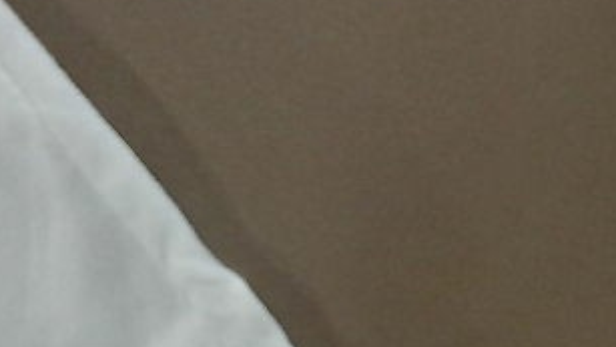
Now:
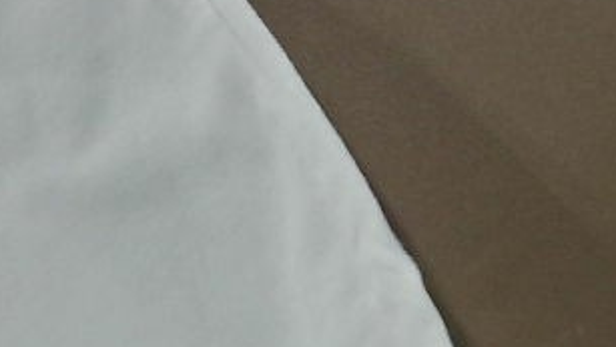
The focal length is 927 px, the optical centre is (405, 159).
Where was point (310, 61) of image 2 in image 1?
[56, 56]
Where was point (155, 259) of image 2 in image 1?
out of view
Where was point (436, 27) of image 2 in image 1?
[210, 16]
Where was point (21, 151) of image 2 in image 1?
out of view
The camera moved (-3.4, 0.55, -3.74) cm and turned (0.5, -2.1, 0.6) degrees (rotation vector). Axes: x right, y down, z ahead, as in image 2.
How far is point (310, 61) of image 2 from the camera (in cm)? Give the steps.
Same point in image 1: (56, 56)
Lens distortion: small
Corrected for the turn = (56, 56) rotated by (-0.5, 2.1, -0.6) degrees = (94, 69)
Shift in x = 94 - 310 = -216 px
Pixels from centre = 94 - 405 = -311 px
Depth = (focal length · move right - pixels from centre · move ahead) / shift = (927 · (-3.4) - (-311) · (-3.74)) / (-216) = (-3151.8 - 1163.14) / (-216) = -4314.94 / (-216) = 20.0 cm
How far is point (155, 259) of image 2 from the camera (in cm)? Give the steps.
Same point in image 1: out of view, so can't triangulate
Depth by eye ≈ 20.1 cm
